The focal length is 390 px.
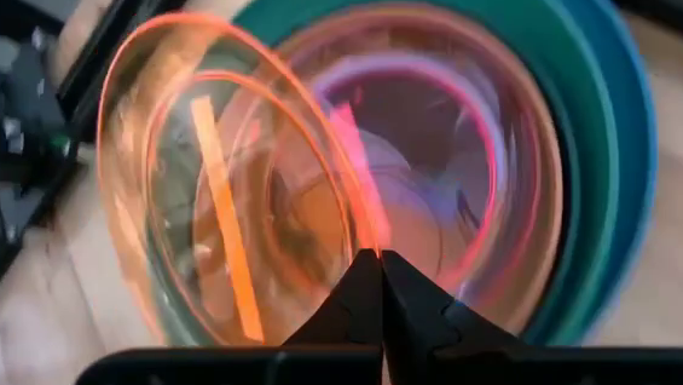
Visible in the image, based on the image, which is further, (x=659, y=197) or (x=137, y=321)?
(x=137, y=321)

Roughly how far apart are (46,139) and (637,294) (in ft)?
1.60

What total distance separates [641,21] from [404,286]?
189 mm

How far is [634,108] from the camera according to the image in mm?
155

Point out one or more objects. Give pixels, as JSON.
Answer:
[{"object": "translucent orange plate", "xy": [224, 184]}]

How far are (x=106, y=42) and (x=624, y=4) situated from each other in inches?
16.41

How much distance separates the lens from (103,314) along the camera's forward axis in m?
0.35

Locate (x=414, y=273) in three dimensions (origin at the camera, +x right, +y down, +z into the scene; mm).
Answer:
(17, 18, 89)

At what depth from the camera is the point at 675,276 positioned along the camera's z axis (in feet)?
0.50

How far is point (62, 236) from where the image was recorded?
410 mm

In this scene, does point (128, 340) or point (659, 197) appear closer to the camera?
point (659, 197)

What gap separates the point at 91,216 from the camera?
388mm

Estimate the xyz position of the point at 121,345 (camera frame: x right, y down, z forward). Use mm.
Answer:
(-184, 128, 327)

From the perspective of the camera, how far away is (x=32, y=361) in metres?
0.40

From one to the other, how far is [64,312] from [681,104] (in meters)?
0.49

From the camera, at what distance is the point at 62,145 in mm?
394

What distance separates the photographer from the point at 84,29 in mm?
440
